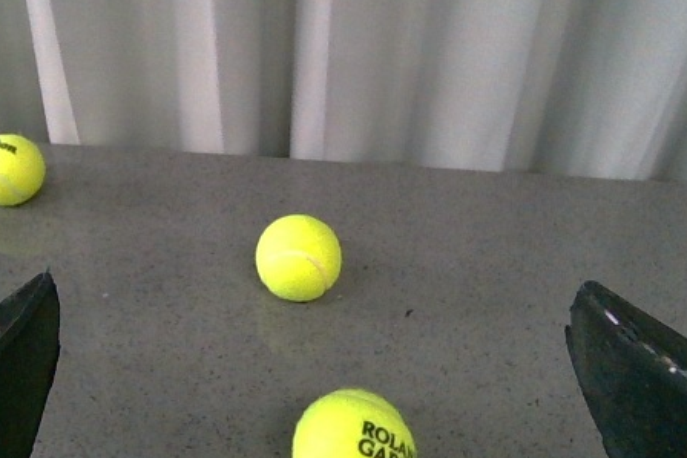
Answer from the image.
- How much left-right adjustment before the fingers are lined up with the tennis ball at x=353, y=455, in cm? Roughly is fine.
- right: 4 cm
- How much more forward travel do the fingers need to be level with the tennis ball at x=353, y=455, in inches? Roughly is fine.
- 4 in
